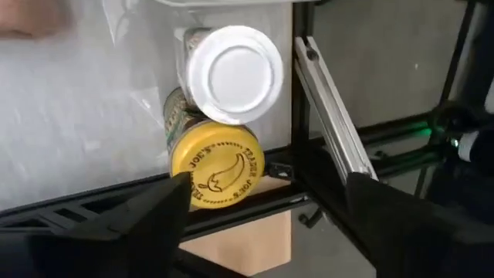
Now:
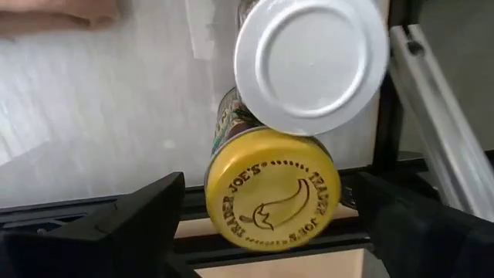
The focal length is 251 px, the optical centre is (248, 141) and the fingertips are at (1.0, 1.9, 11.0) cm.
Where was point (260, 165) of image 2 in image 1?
[210, 147]
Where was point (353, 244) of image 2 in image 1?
[284, 206]
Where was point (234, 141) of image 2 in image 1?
[190, 132]
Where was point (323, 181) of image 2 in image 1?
[252, 154]
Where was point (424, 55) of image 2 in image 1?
[318, 60]
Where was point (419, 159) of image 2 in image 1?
[321, 136]
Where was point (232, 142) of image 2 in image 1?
[188, 133]
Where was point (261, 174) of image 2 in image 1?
[211, 152]
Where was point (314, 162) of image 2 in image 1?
[245, 141]
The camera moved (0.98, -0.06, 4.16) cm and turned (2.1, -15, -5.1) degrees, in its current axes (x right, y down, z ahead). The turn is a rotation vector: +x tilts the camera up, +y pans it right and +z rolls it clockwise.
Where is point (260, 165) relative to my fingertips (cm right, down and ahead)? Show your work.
Match in image 1: (210, 147)
Lens distortion: small
Without the rotation = (210, 147) rotated by (-2.1, 15, 5.1) degrees = (275, 156)
Parallax in x = 275 - 260 = 15 px
Pixels from centre = 275 - 248 = 27 px
Depth = (focal length * move right - pixels from centre * move ahead) / parallax = (251 * 0.98 - 27 * 4.16) / 15 = (245.98 - 112.32) / 15 = 133.66 / 15 = 8.9 cm
Right of the camera = (x - centre x) * depth / focal length = (260 - 248) * 8.9 / 251 = 0.4 cm
Down from the camera = (y - centre y) * depth / focal length = (165 - 141) * 8.9 / 251 = 0.9 cm
Offset = (right, down, depth) - fingertips = (0.4, 0.9, 8.9) - (1.0, 1.9, 11.0) = (-0.6, -1.0, -2.1) cm
Between the fingers? maybe
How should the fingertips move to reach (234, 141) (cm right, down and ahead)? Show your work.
Match in image 1: (190, 132)
Lens distortion: small
Without the rotation = (190, 132) rotated by (-2.1, 15, 5.1) degrees = (257, 139)
Parallax in x = 257 - 234 = 23 px
Pixels from centre = 257 - 248 = 9 px
Depth = (focal length * move right - pixels from centre * move ahead) / parallax = (251 * 0.98 - 9 * 4.16) / 23 = (245.98 - 37.44) / 23 = 208.54 / 23 = 9.1 cm
Right of the camera = (x - centre x) * depth / focal length = (234 - 248) * 9.1 / 251 = -0.5 cm
Down from the camera = (y - centre y) * depth / focal length = (141 - 141) * 9.1 / 251 = 0.0 cm
Offset = (right, down, depth) - fingertips = (-0.5, 0.0, 9.1) - (1.0, 1.9, 11.0) = (-1.5, -1.9, -1.9) cm
Between the fingers? no
